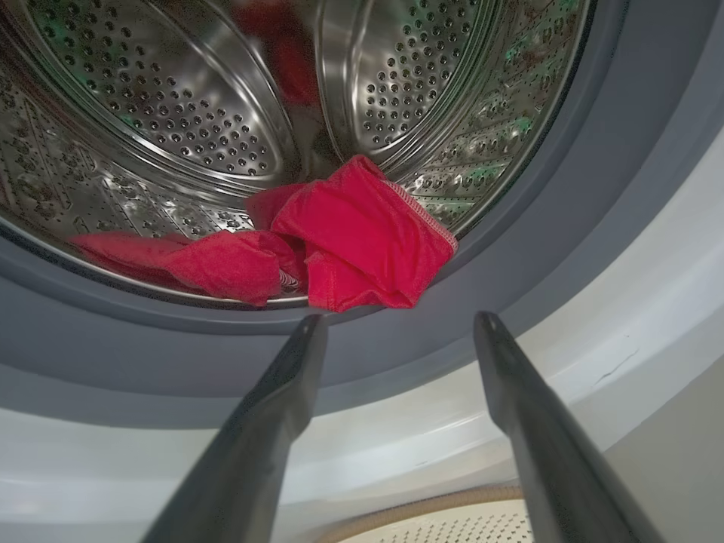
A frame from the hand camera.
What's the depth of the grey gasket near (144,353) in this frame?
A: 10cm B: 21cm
B
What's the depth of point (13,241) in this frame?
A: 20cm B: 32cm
A
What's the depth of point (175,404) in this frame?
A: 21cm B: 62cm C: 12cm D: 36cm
A
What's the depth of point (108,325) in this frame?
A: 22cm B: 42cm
A
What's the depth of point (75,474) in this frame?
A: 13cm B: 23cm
B
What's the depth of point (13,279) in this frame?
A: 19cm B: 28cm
A
